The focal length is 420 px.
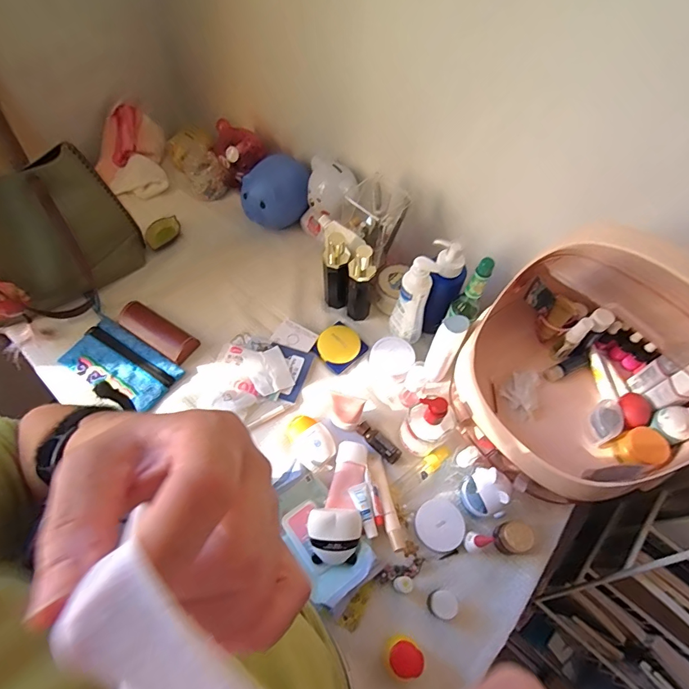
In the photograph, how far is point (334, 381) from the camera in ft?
2.500

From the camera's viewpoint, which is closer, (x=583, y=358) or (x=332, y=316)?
(x=583, y=358)

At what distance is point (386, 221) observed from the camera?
0.741 meters

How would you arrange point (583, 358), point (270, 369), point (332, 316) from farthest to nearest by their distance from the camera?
point (332, 316)
point (270, 369)
point (583, 358)

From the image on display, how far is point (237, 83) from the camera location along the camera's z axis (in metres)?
1.220

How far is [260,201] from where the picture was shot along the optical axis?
873mm

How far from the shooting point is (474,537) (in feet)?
1.984

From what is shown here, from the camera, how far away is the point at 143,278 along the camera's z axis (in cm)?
86.3

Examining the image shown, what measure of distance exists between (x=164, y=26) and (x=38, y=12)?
28.1cm

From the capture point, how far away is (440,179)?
0.757 m

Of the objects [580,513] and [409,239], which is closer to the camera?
[580,513]

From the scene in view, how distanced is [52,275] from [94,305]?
8.4 cm

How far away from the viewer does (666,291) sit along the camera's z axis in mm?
568

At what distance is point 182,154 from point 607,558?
119.8 cm

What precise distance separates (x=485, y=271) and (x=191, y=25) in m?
1.024

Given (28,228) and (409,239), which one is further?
(409,239)

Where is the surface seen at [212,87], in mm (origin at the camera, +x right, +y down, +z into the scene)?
(-373, -724, 1183)

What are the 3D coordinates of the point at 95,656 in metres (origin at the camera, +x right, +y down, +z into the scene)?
(-0.052, 0.066, 0.087)

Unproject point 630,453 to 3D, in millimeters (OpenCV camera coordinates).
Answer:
(366, 140, 545)

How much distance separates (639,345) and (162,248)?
88.8 cm

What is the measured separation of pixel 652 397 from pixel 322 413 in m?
0.486

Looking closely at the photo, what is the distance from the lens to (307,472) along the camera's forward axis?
646 millimetres

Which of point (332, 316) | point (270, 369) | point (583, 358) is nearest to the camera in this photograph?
point (583, 358)
